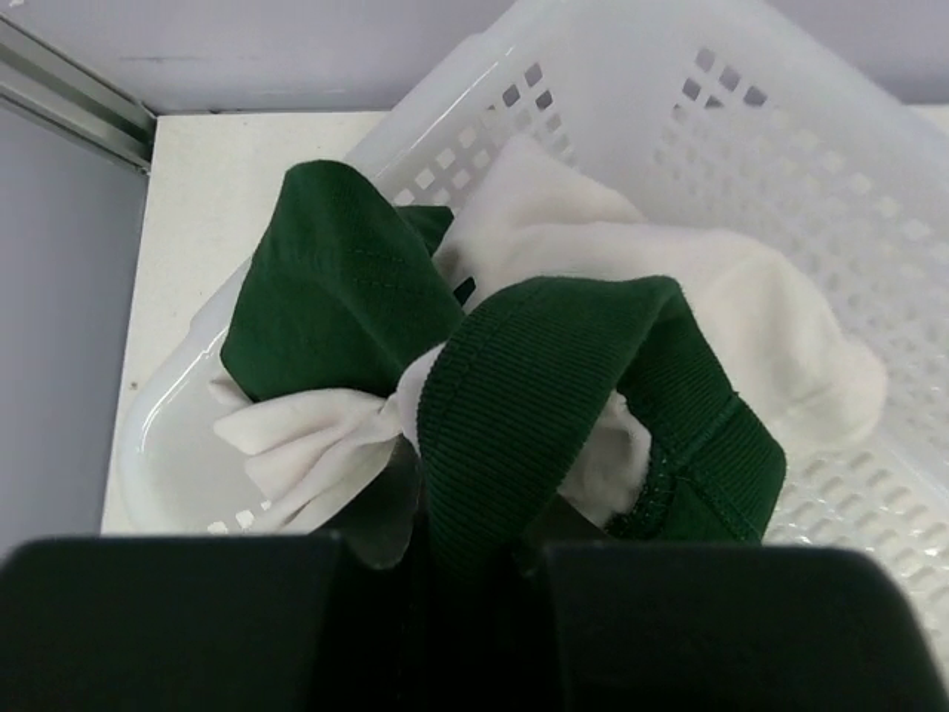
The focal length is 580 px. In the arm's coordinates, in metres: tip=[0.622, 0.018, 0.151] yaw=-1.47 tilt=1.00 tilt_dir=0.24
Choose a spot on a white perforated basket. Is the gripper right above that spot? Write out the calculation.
White perforated basket: pixel (703, 107)
Spot straight below the gripper: (529, 435)
Offset right in the image ≈ 0.070 m
Offset up in the image ≈ 0.113 m
Image right, in the arm's axes = (cos(yaw), sin(yaw)) = (cos(-1.47), sin(-1.47)) = (0.101, -0.995)
Image up, in the arm's axes = (-sin(yaw), cos(yaw)) = (0.995, 0.101)
Move = offset right × image right + offset up × image up = 0.070 × (0.101, -0.995) + 0.113 × (0.995, 0.101) = (0.120, -0.058) m
Goal = tip + move = (0.622, 0.018) + (0.120, -0.058) = (0.742, -0.040) m
Distance to move = √(0.120² + (-0.058)²) = 0.133 m
Lined up (within 0.02 m)? 0.133 ≥ 0.02, so no
